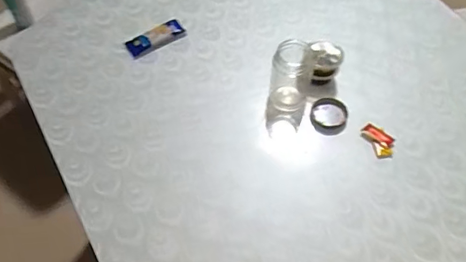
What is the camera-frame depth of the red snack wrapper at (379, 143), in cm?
73.9
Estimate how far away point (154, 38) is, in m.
0.845
